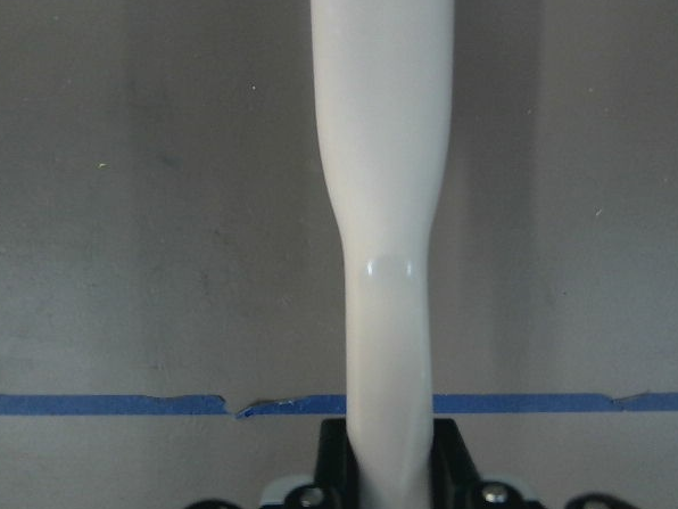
Prompt: Determine the additional camera distance of the point at [102, 359] over the point at [356, 309]. Use a full sentence.
Response: Seen from the camera, the point at [102, 359] lies further off than the point at [356, 309] by about 9.4 centimeters.

Prompt: Which one is closer to the lens, the point at [379, 139] or the point at [137, 276], in this image? Use a full sentence.
Response: Between the point at [379, 139] and the point at [137, 276], the one that comes first in depth is the point at [379, 139].

Prompt: Camera-to-point at [280, 232] range? Use a full sentence.
Response: The photo places the point at [280, 232] at a depth of 24.3 centimeters.

